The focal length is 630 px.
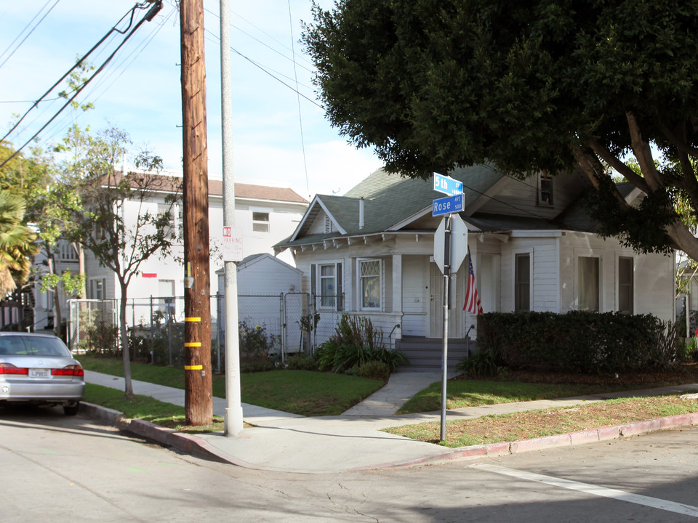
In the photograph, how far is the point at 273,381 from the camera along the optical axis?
1466 cm

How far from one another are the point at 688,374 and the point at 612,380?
8.72 ft

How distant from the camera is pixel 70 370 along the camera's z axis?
11.9 metres

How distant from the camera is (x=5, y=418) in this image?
11806 mm

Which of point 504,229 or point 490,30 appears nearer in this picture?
point 490,30

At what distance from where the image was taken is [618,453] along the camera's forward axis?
8491mm

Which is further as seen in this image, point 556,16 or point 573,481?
point 556,16

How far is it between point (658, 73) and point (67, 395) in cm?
1144

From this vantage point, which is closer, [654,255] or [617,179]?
[654,255]

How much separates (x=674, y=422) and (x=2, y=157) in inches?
1138

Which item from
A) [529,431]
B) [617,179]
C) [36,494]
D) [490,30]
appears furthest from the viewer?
[617,179]

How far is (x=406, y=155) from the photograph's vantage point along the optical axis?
13.9m

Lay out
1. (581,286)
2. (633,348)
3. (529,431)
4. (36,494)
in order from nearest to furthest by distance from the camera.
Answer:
1. (36,494)
2. (529,431)
3. (633,348)
4. (581,286)

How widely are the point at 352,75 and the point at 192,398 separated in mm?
6987

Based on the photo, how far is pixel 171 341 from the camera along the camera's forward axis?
18.6 meters

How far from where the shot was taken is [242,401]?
12.6 metres

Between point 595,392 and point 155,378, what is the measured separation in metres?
10.6

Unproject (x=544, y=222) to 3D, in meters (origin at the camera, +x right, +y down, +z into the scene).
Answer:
(5.75, -1.15, 18.45)

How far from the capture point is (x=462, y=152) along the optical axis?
1132cm

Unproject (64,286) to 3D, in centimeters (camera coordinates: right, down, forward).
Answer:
(-1079, 95, 2425)

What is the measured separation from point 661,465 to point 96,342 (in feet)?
65.2

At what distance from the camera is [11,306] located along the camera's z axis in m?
36.9

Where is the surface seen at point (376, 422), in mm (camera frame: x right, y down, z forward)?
(462, 2649, 10374)
